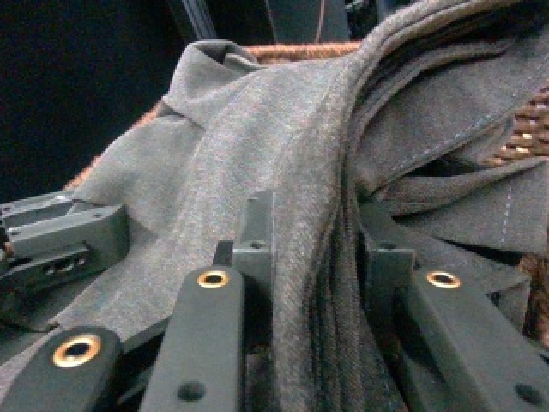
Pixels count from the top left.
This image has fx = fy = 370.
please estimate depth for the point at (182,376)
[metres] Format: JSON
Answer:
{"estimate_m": 0.049}
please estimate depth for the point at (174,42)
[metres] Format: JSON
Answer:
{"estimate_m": 1.309}
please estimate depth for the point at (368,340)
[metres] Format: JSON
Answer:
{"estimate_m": 0.072}
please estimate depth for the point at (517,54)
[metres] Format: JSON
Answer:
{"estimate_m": 0.092}
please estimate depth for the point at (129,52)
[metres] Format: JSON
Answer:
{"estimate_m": 1.160}
